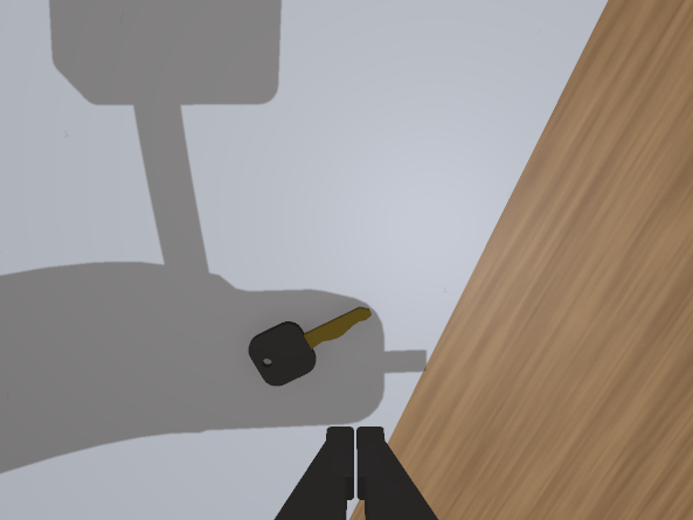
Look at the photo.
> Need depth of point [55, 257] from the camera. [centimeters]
17.8 cm
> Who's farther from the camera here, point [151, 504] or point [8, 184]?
Point [151, 504]
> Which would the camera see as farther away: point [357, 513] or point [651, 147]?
Point [357, 513]
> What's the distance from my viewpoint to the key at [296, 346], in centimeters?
18.7 cm
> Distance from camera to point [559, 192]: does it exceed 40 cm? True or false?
False
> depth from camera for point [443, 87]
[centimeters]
16.9 cm
